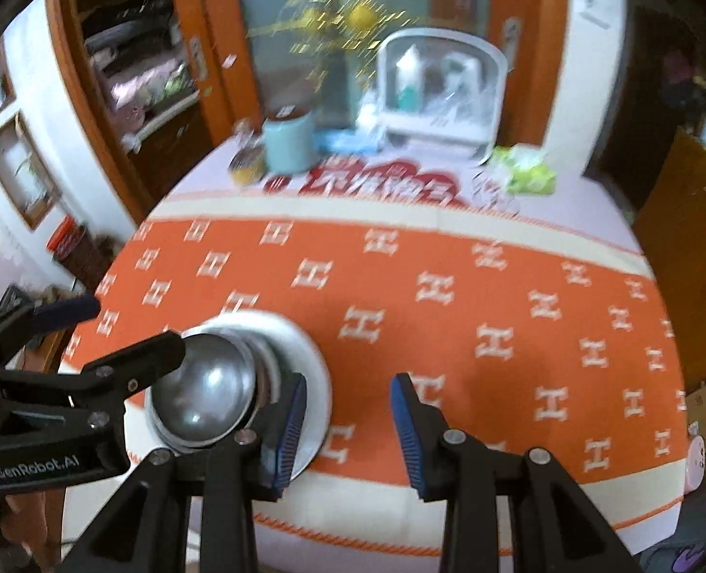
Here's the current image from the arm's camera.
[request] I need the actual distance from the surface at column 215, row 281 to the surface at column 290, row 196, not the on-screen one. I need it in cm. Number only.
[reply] 22.5
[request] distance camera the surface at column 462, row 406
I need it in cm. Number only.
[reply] 29.5
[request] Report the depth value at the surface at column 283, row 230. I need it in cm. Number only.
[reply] 48.4
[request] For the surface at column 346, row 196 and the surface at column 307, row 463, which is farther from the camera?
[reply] surface at column 346, row 196
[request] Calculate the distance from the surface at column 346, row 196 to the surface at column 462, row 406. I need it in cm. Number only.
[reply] 41.0
